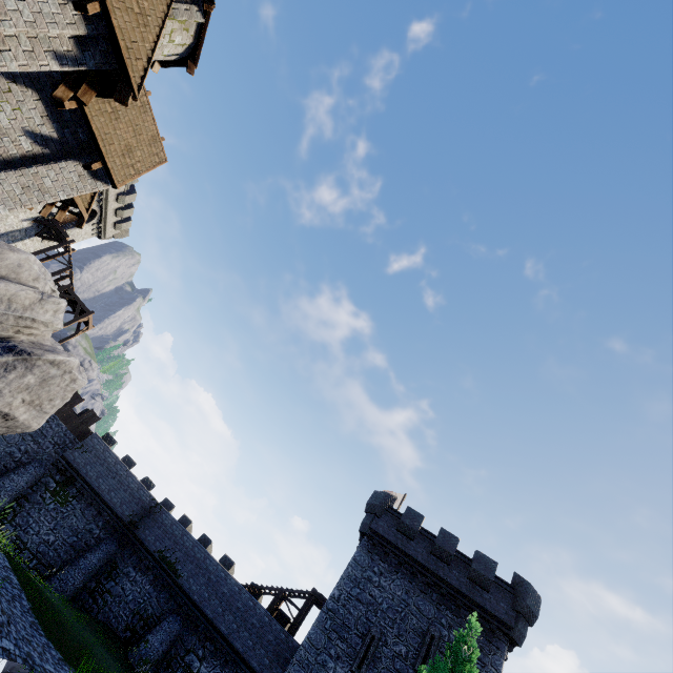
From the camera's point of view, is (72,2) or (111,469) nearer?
(72,2)

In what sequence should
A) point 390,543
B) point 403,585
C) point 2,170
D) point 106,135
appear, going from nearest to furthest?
point 2,170 → point 106,135 → point 403,585 → point 390,543

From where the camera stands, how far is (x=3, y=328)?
6.11m

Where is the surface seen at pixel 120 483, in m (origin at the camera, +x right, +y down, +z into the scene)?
(-18.17, 12.34, 28.30)

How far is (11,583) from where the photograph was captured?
14.8 meters

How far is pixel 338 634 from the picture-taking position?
20.0m

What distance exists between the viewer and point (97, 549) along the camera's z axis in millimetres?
26016

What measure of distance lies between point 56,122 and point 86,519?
96.5 ft

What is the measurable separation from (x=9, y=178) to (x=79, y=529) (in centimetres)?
2835

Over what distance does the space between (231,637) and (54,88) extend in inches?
1175

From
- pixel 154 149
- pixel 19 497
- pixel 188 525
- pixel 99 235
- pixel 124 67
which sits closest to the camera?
pixel 124 67

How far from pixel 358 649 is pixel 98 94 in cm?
2763

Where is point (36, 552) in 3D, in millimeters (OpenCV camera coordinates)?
(-22054, 15874, 24719)

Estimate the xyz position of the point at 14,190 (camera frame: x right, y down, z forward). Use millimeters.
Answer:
(-8867, -4007, 9258)

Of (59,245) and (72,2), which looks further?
(59,245)

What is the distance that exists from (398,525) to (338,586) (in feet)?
18.0

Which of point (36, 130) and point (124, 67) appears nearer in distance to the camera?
point (124, 67)

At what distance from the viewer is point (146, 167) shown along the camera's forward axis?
12.6 metres

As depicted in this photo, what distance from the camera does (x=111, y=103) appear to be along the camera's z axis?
1071 cm

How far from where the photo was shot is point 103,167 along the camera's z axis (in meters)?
10.8

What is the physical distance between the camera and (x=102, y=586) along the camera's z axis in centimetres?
2509

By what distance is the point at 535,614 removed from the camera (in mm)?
20234

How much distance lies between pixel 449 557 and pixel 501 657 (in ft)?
16.8
